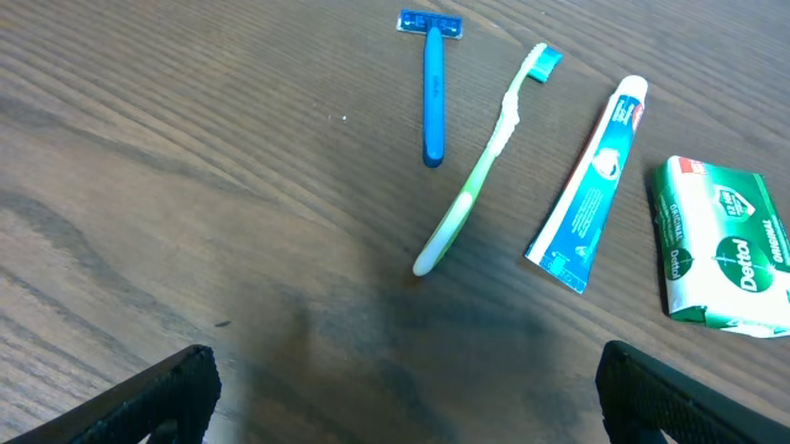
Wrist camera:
in-hand camera vertical offset from the gripper axis to the blue razor near 421,22: up by 0.075 meters
depth of the blue razor near 421,22: 0.256 meters
claw tip to the green box near 722,238 distance: 0.183 meters
